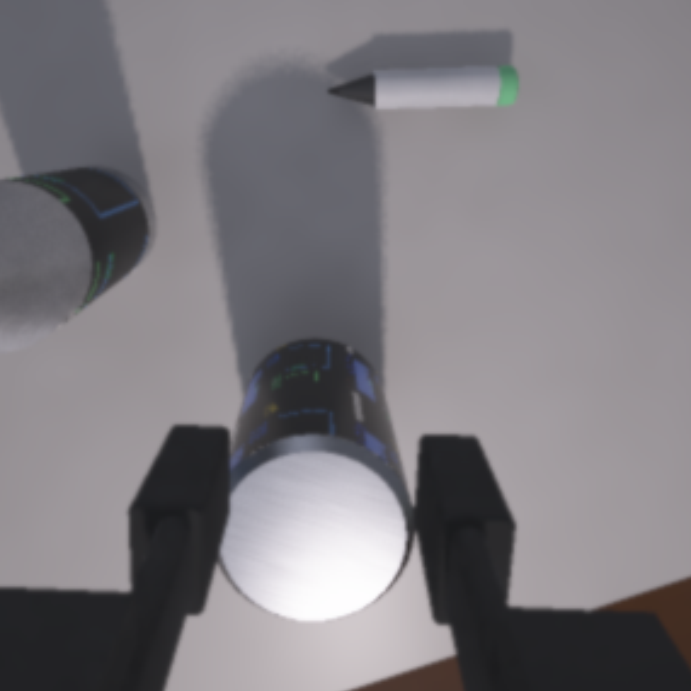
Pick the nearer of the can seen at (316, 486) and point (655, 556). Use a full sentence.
Comparing the can seen at (316, 486) and point (655, 556), the smaller distance from the camera belongs to the can seen at (316, 486).

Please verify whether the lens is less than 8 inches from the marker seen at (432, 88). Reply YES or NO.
NO

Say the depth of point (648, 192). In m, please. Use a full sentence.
The distance from the camera to point (648, 192) is 0.303 meters.

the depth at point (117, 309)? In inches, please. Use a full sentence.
Point (117, 309) is at a depth of 12.3 inches.

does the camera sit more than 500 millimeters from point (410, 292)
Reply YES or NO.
NO

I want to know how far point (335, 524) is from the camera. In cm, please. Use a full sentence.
The distance between the lens and point (335, 524) is 23.0 centimeters.

